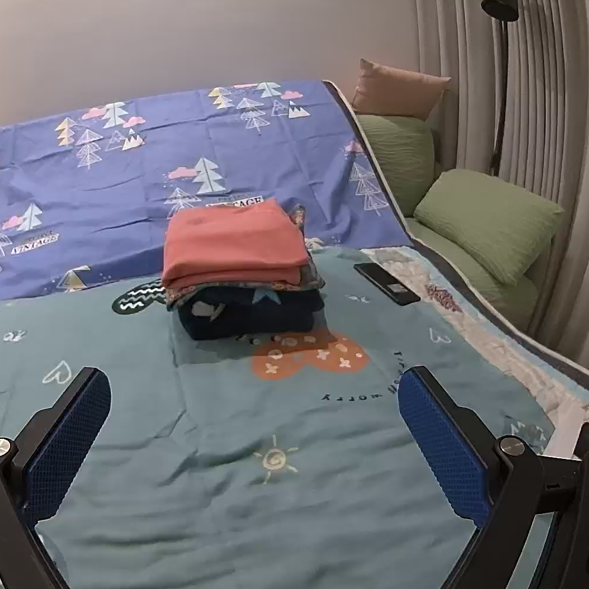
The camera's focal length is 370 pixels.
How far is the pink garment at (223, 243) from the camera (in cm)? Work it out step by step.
Real span ≈ 20.4 cm
Edges: (164, 245), (303, 241)
Span in the image = √((303 - 164)² + (245 - 241)²) = 139 px
Depth = focal length × real span / span in the image = 370 × 20.4 / 139 = 54.3 cm
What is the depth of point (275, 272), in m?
0.503
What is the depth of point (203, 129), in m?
1.229
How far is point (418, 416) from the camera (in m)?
0.096
